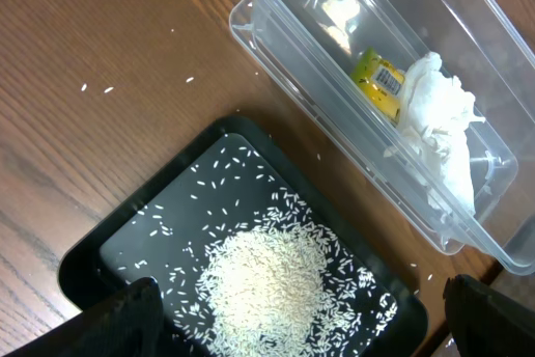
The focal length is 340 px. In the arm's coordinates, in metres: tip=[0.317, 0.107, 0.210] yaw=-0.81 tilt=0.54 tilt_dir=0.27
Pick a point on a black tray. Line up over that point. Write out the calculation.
Black tray: pixel (119, 243)
Spot straight below the gripper: (233, 215)
Offset right in the picture ≈ -0.094 m
Offset up in the picture ≈ -0.022 m
Picture right, in the arm's axes = (cos(yaw), sin(yaw)) = (cos(-0.81), sin(-0.81)) = (0.689, -0.724)
Picture up, in the arm's axes = (-sin(yaw), cos(yaw)) = (0.724, 0.689)
Move = offset right × picture right + offset up × picture up = -0.094 × (0.689, -0.724) + (-0.022) × (0.724, 0.689) = (-0.081, 0.053) m
New position = tip + move = (0.317, 0.107) + (-0.081, 0.053) = (0.236, 0.160) m
Distance to move = √((-0.081)² + 0.053²) = 0.097 m
Already lined up (within 0.02 m)? 0.097 ≥ 0.02, so no
